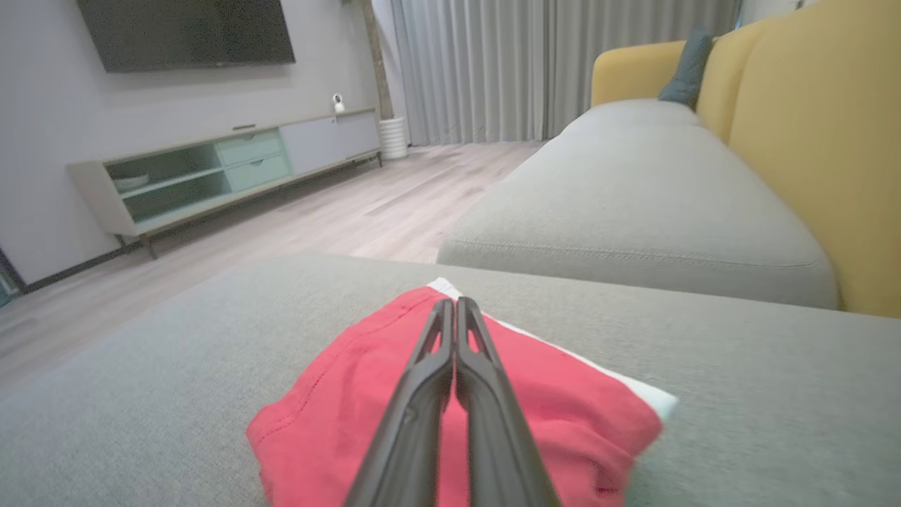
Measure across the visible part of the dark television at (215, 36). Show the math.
Physical size ≈ 116.8 cm
Opposite edges: (91, 36), (288, 36)
Size in the image = 288 − 91 = 197 px
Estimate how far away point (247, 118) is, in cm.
232.1
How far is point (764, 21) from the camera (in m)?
1.11
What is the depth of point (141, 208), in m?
1.66
